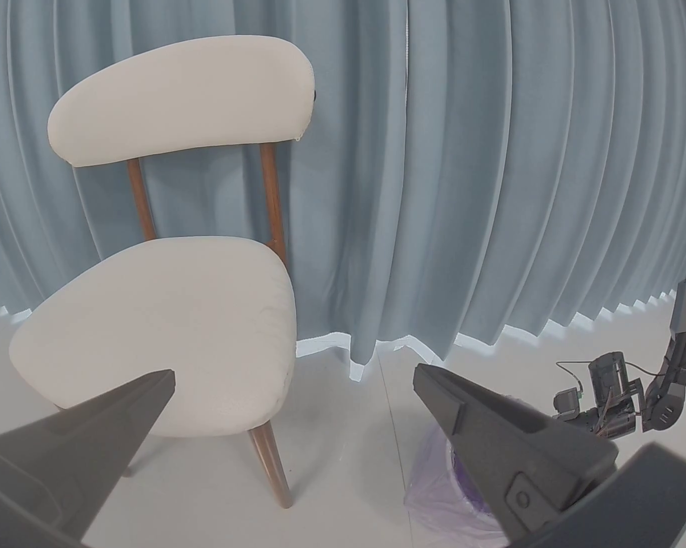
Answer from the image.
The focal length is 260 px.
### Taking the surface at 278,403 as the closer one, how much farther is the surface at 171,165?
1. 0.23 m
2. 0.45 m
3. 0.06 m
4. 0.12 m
1.

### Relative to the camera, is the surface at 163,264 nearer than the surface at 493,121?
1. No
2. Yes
2.

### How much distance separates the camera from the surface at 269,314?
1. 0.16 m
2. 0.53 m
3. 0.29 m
3.

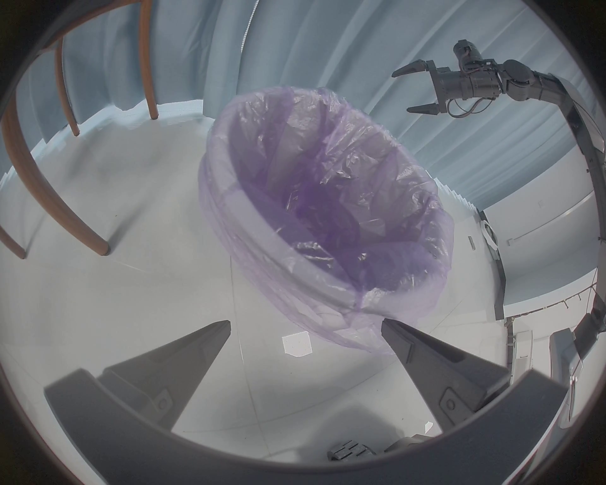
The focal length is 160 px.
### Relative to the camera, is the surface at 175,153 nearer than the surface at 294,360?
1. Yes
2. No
2.

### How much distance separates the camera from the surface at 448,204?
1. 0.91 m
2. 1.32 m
1.

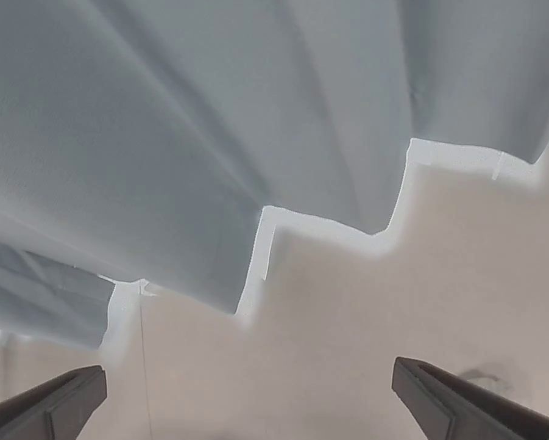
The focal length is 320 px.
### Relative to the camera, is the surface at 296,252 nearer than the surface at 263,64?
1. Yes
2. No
2.

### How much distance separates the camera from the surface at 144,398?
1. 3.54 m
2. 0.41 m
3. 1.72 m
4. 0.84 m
2.

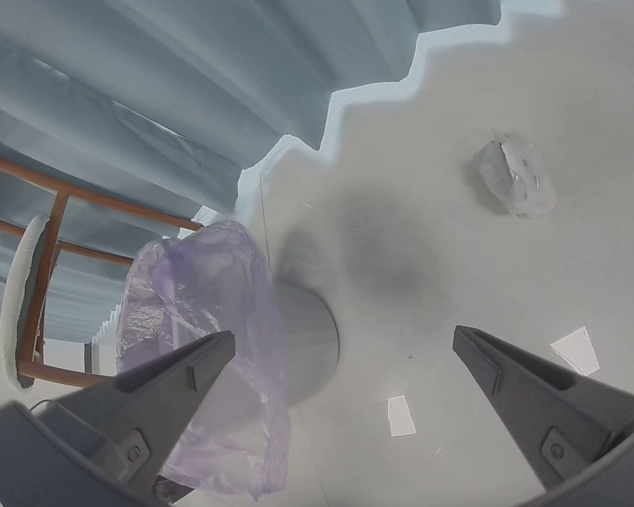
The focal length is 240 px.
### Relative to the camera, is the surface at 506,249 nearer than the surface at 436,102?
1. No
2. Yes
2.

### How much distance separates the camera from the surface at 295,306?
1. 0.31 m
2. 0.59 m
1.

